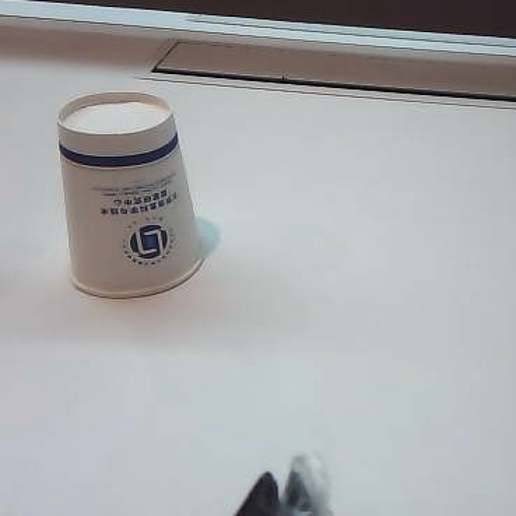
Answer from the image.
End to end, the paper cup at (x=134, y=246) spans about 10.4 cm.
The true width of the paper cup at (x=134, y=246) is 5.8 cm.
The depth at the paper cup at (x=134, y=246) is 31.6 cm.
